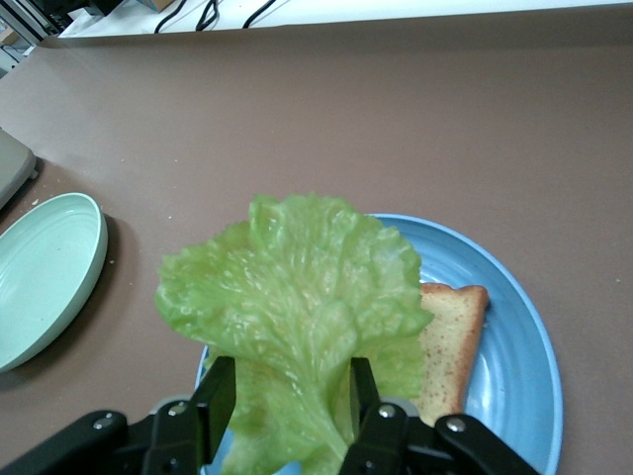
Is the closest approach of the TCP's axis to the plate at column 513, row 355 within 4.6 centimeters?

no

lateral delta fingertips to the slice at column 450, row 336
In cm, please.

7.8 centimeters to the right

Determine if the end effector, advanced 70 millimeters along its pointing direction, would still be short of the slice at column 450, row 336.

no

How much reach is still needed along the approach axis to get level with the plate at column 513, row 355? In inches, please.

approximately 1.0 inches

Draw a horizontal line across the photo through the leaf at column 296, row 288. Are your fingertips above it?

no

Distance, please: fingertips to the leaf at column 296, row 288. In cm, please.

approximately 4.1 centimeters

